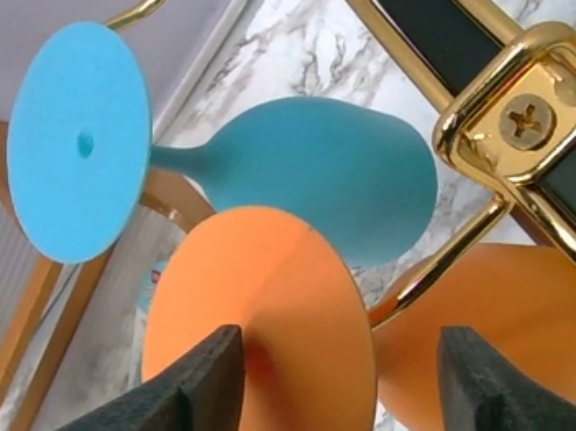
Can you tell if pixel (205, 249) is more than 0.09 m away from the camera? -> yes
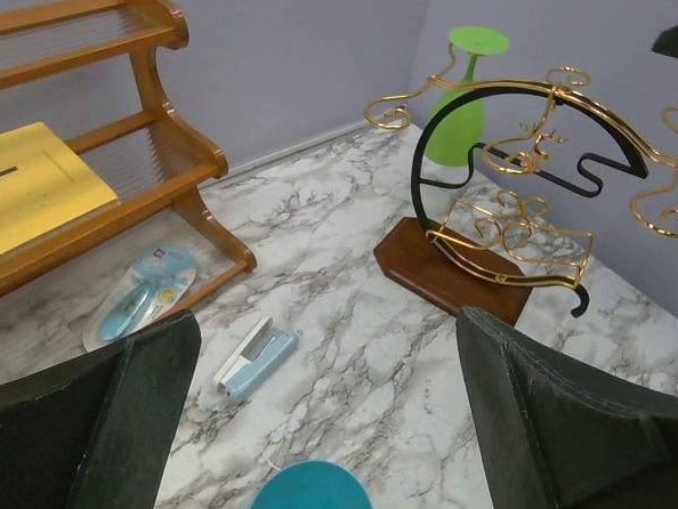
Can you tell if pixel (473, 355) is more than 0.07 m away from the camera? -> yes
